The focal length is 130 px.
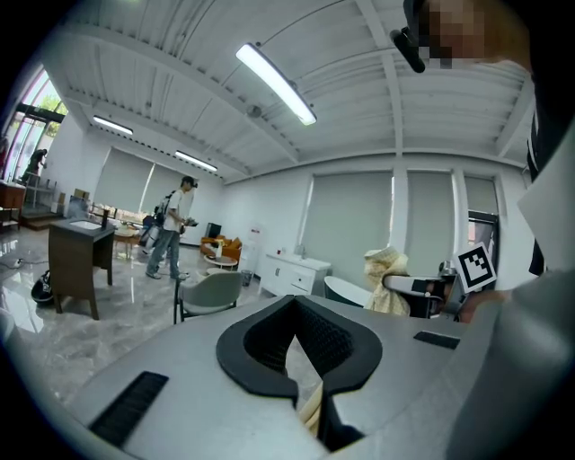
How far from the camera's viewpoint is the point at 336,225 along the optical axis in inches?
92.75

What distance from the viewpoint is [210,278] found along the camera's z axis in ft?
2.48

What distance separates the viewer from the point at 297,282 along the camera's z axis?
6.095 ft

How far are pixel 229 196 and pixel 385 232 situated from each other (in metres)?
4.81

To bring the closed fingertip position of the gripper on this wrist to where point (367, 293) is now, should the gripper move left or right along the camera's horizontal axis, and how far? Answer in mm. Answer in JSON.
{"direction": "right", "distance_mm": 1014}

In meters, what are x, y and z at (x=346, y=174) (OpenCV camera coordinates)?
(1.087, -1.070, 2.414)

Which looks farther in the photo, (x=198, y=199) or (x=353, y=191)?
(x=198, y=199)

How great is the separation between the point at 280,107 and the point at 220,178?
412.7 cm

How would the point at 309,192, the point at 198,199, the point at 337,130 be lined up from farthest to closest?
the point at 198,199 → the point at 309,192 → the point at 337,130

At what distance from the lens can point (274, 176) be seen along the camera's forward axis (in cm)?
341.8

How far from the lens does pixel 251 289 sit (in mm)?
2403

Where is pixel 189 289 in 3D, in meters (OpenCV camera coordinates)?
(-0.631, 0.375, 0.693)

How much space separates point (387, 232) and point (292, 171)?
238.8 cm

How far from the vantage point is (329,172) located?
8.290ft

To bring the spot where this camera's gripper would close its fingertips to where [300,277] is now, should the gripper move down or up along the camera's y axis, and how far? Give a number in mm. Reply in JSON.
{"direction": "down", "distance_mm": 615}

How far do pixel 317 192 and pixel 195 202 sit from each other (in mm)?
4295

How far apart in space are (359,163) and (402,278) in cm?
260.2

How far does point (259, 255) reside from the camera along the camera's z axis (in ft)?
10.30

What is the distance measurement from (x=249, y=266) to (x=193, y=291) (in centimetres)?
233.0

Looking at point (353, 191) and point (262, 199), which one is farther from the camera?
point (262, 199)

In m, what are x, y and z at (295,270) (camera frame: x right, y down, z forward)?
(0.072, 0.598, 1.925)

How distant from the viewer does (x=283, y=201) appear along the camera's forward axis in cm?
303.9

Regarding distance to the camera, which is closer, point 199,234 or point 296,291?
point 296,291

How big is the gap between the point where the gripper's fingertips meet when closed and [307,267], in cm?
177.5

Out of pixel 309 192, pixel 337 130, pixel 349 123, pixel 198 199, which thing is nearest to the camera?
pixel 349 123

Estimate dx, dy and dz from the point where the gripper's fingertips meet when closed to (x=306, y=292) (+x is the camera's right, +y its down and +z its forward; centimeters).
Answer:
(21.8, 80.0, 163.2)

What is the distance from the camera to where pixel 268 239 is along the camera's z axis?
307.9 centimetres
